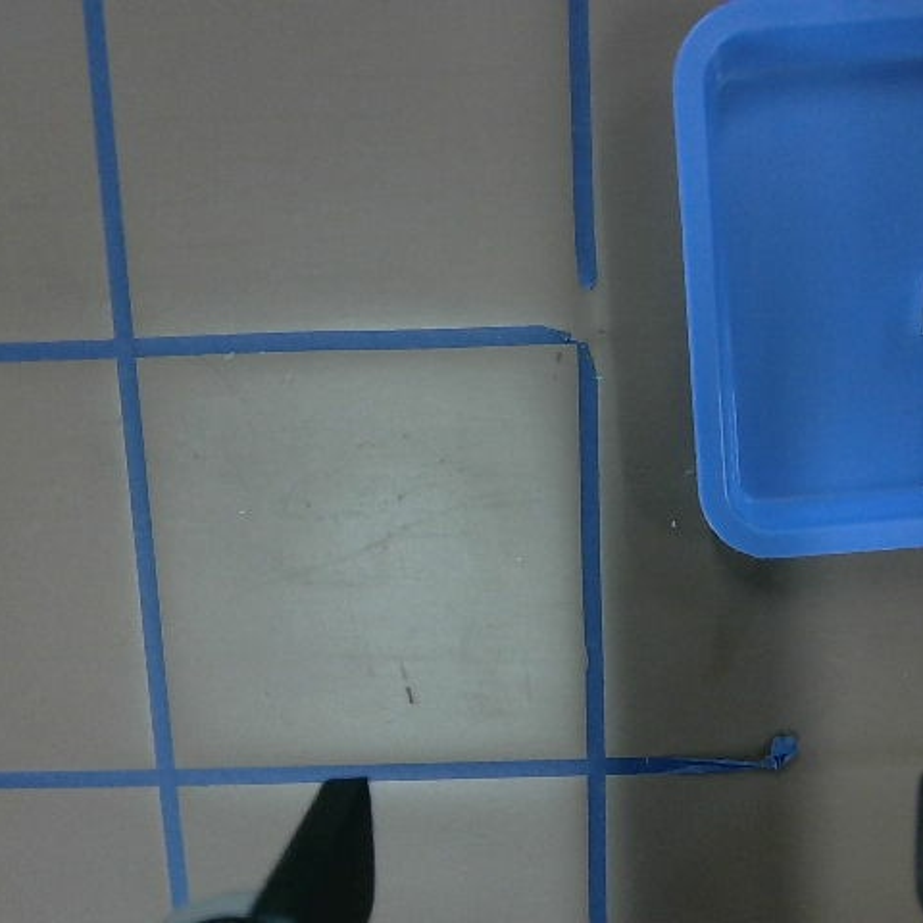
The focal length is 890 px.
Q: lateral offset of the tray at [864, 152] from the end effector's fingertips. (Unit: inches) Just the number. Positive means left.
A: -5.1
Q: From the gripper's perspective, how far above or below its aim is the tray, in inches? Just the number. Count down as positive.
A: -7.1
Q: how much further does the gripper need to advance to be level with the tray
(Unit: inches) Just the number.
A: 12.3
